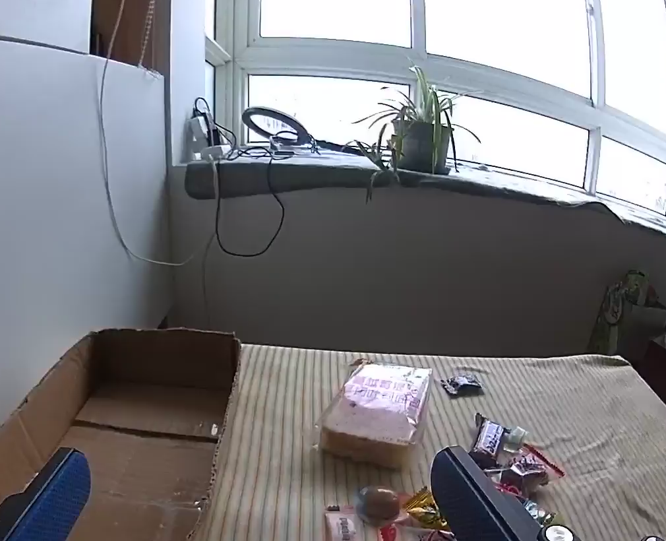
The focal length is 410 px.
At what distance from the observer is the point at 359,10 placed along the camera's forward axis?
1392mm

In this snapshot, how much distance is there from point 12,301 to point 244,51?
1.388 metres

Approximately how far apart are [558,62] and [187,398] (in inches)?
78.39

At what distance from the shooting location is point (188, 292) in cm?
87.2

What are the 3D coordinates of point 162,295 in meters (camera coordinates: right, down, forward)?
(-0.358, 0.047, 0.804)

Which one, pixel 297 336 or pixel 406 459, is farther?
pixel 297 336

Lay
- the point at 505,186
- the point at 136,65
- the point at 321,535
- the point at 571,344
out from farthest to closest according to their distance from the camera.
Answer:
the point at 571,344
the point at 505,186
the point at 136,65
the point at 321,535

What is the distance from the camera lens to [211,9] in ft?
4.089

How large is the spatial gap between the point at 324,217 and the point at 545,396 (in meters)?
0.557

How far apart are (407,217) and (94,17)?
0.796 m

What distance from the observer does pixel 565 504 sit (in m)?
0.278

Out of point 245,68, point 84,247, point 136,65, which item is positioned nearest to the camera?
point 84,247

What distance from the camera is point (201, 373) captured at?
1.286ft

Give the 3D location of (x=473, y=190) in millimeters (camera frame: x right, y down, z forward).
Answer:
(310, -181, 847)

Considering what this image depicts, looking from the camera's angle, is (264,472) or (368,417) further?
(368,417)

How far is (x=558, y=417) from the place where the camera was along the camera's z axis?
15.89 inches

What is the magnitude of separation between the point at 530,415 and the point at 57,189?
62.0cm

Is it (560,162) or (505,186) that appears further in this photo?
(560,162)

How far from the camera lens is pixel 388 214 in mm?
850

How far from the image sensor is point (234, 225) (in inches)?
33.00

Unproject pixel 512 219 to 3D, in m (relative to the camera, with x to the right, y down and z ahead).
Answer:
(0.416, -0.127, 0.869)

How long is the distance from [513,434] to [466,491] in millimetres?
337

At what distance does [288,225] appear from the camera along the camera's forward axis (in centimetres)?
84.6
